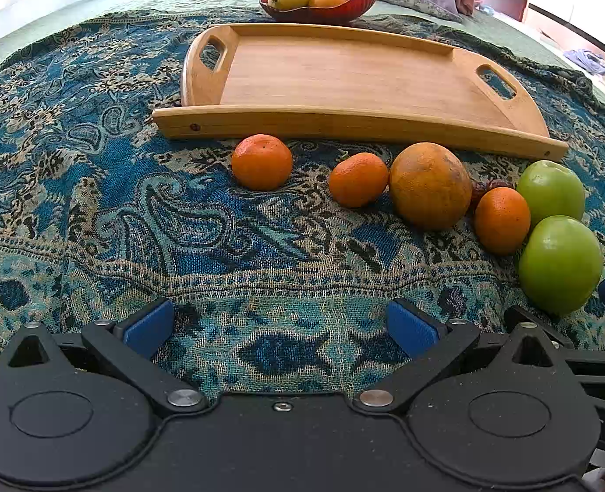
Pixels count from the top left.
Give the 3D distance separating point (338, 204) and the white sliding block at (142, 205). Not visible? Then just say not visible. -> not visible
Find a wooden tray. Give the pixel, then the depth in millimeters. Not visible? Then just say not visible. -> (350, 75), 300 mm
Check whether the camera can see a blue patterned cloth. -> yes
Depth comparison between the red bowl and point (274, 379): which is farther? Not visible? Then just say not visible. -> the red bowl
